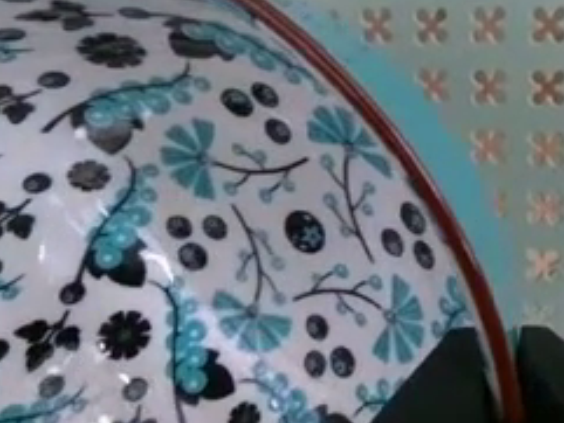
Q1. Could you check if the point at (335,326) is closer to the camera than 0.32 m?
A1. yes

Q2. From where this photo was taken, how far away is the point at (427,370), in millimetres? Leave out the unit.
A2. 88

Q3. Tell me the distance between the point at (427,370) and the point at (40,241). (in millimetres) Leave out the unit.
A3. 102

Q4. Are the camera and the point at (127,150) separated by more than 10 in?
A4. no

